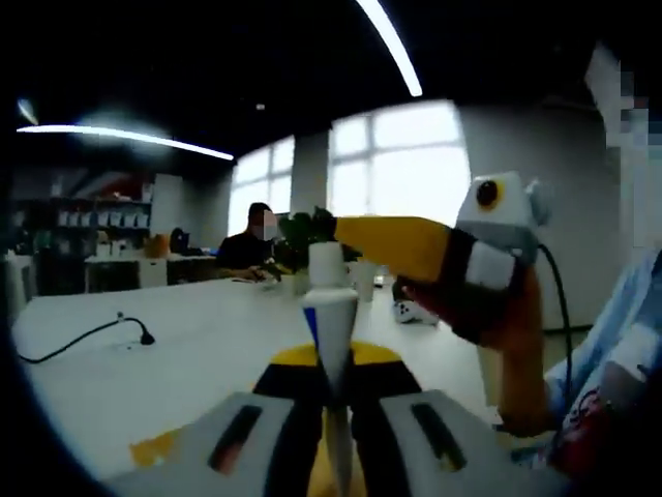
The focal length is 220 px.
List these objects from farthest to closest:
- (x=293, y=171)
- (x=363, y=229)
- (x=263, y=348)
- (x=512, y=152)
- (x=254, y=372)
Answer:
(x=293, y=171), (x=512, y=152), (x=263, y=348), (x=254, y=372), (x=363, y=229)

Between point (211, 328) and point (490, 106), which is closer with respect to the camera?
point (211, 328)

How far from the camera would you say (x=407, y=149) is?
232.3 centimetres

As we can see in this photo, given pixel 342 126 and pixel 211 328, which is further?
pixel 342 126

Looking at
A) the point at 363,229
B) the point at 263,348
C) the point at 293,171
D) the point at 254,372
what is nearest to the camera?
the point at 363,229

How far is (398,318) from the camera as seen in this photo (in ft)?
1.854

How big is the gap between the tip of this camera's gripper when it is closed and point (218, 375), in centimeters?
29.0

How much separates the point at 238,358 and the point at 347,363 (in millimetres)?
351

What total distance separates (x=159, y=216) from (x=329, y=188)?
381.3cm

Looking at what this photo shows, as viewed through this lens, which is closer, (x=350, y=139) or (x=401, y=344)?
(x=401, y=344)

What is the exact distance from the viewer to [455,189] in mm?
2058

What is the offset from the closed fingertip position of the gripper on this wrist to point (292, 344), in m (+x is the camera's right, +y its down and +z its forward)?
(-0.094, 0.160, 0.301)

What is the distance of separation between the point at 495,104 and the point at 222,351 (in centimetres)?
314.6

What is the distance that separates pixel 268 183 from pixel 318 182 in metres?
1.048

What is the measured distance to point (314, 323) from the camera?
3.34 inches

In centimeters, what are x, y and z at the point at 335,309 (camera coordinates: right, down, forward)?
(-0.1, 2.5, 8.3)

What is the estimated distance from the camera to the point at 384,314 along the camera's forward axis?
0.642 m

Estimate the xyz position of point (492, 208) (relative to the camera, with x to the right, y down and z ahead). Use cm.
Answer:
(12.1, -2.9, 13.4)

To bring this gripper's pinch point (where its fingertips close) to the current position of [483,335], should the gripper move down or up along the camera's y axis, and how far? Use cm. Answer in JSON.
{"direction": "down", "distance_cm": 2.2}

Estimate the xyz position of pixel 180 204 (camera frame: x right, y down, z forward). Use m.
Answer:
(-3.661, -0.976, 4.018)

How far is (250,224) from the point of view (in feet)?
4.972

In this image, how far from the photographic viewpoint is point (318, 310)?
0.084 meters

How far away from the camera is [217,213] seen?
4147 mm

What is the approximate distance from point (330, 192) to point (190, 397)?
278.8 cm

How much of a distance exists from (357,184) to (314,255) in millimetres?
2686

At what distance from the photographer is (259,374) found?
29.8 centimetres

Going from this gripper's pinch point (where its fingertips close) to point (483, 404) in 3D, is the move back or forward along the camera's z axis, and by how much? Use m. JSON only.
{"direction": "forward", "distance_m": 0.062}
